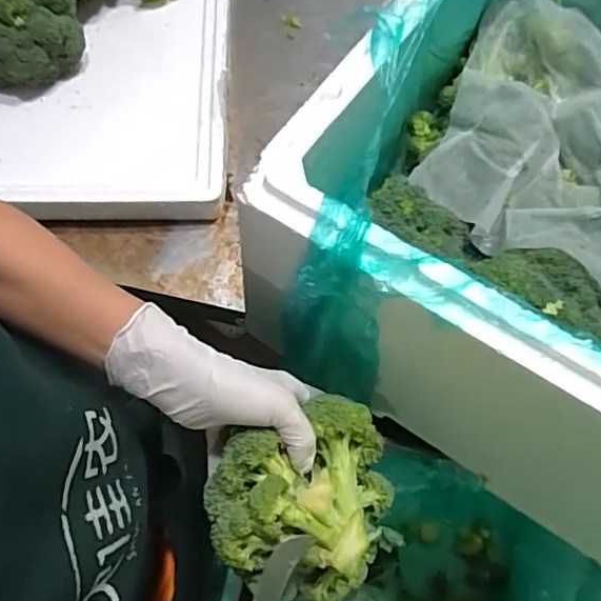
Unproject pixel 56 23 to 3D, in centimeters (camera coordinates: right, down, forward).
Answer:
(-25.6, -28.5, 61.7)

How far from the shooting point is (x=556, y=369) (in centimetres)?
33.5

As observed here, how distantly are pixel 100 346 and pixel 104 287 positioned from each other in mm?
40

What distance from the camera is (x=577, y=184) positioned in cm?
52.5

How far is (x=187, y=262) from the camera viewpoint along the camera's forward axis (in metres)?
0.600

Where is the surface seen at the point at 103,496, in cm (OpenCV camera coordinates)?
(-12.0, 11.9, 34.5)

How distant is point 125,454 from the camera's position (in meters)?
0.377

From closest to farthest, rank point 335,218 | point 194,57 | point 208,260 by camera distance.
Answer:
point 335,218 → point 208,260 → point 194,57

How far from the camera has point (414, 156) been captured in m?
0.556

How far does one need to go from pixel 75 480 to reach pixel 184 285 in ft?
0.959

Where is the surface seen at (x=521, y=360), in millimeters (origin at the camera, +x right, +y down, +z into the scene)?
(121, 35, 337)

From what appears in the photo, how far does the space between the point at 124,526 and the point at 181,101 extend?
45.7 cm

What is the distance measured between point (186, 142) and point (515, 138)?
31.8 centimetres

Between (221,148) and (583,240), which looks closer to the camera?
(583,240)

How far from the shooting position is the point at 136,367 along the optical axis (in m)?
0.363

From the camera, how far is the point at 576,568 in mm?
609

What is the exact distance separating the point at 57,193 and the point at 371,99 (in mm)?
336

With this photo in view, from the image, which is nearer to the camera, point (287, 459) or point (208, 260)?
point (287, 459)

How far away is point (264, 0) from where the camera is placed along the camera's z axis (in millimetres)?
764

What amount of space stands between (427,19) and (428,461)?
59.0cm

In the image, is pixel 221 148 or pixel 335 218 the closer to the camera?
pixel 335 218

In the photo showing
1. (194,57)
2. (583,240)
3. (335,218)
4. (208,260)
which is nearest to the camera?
(335,218)

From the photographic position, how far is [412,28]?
1.413 feet
